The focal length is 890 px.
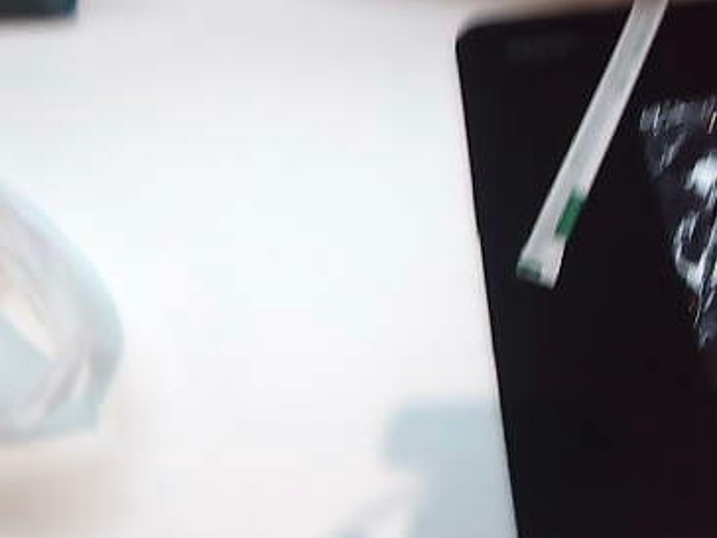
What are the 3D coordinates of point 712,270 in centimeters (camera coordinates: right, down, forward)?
(15.8, 0.2, 41.8)

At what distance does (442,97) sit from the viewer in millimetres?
464

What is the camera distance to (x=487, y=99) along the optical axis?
1.505 ft

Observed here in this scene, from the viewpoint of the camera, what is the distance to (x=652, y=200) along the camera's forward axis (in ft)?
1.421

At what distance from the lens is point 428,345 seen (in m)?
0.415

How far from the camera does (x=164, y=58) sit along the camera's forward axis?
48.1 cm

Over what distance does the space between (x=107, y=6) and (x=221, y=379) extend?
0.224m

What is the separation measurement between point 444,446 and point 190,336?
13.0 cm

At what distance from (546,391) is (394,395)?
2.63 inches

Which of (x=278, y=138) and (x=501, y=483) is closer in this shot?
(x=501, y=483)

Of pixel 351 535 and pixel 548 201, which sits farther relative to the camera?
pixel 548 201

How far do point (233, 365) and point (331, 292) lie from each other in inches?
2.29

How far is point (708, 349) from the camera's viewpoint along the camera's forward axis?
40.5cm

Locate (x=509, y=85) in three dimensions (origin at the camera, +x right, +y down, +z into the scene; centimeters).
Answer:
(7.4, -9.0, 46.1)

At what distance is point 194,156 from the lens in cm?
45.8

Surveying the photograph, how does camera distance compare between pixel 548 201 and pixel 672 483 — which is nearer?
pixel 672 483

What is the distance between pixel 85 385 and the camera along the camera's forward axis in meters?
0.414

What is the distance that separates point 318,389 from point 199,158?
0.136m

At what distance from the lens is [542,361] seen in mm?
408

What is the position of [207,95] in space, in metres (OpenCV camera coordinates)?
(-0.079, -0.090, 0.471)

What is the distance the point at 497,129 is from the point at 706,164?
0.318ft
